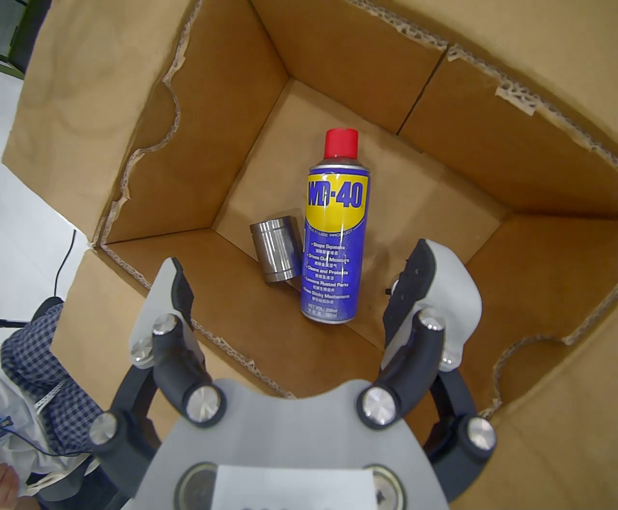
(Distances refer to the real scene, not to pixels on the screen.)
How far off is point (163,209) from point (111,269)?
7.1cm
How far off is point (538,255) from point (517,278)?
2.4cm
How far off is point (540,242) from point (426,193)?
11.3cm
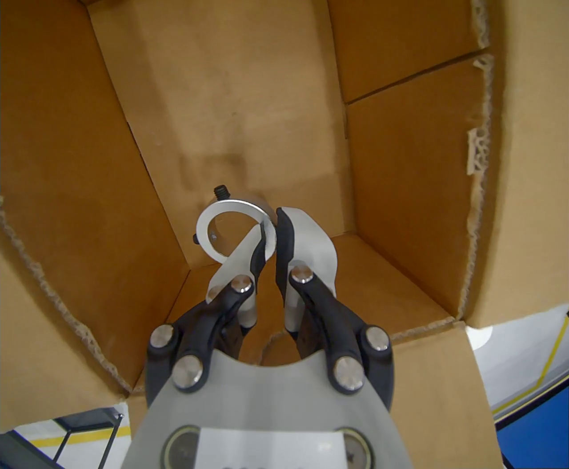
How far off is point (165,287) from point (140,60)?
21.8cm
How far off is point (54,332) from point (449,68)?
24.5cm
How far off is point (365,10) from point (417,428)?
28.0cm
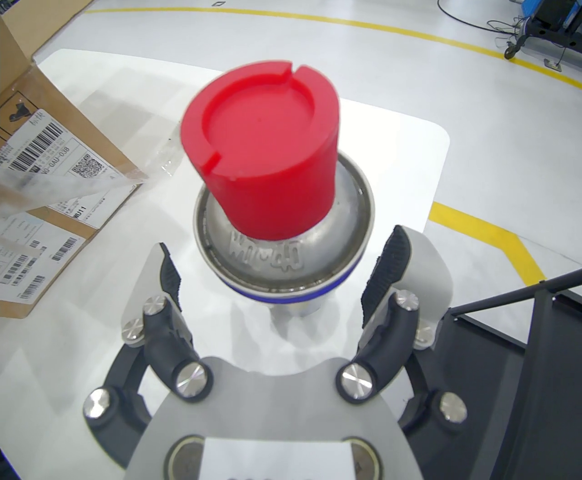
How far off is point (106,233) from point (475,315)?
102.0cm
How far off is point (479,70) from point (339,326)?
202.7cm
How far off is point (462,109) from point (315,24)?
144.8cm
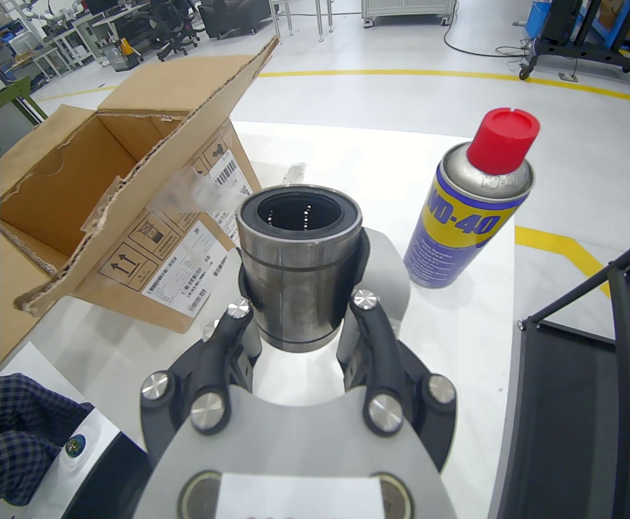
How far off is point (114,437) from point (252,276)?
67.9cm
How far off is point (95,467) from point (57,239)?
48.6cm
How far off is point (444,183) from point (314,218)?
11.7cm
